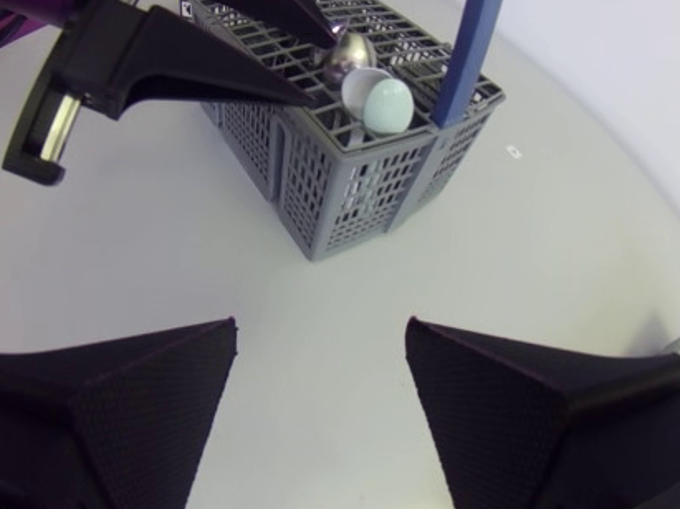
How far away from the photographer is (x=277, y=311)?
25.3 centimetres

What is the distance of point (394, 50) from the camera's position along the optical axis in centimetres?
23.2

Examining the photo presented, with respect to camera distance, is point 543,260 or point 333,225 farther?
point 543,260

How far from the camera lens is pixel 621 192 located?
40.4 cm

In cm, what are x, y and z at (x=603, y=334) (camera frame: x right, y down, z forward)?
(25.2, 8.1, 29.1)

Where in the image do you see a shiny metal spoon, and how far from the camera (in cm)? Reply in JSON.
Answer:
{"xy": [348, 55], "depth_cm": 17.8}

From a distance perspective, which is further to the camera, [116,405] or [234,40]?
[234,40]

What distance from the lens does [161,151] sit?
298 millimetres

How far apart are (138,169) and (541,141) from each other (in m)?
0.453

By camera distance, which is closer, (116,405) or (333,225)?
(116,405)

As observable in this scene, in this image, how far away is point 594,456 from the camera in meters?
0.039

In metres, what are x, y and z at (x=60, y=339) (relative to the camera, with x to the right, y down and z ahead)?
(-0.196, 0.064, 0.207)

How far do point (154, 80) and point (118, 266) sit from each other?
0.179m

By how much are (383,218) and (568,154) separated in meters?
0.318

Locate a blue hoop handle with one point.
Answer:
(474,48)

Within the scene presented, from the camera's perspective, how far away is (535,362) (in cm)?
6.3

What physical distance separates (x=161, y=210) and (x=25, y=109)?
0.645ft

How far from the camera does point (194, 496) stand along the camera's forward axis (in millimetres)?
183

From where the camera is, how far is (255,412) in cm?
21.8
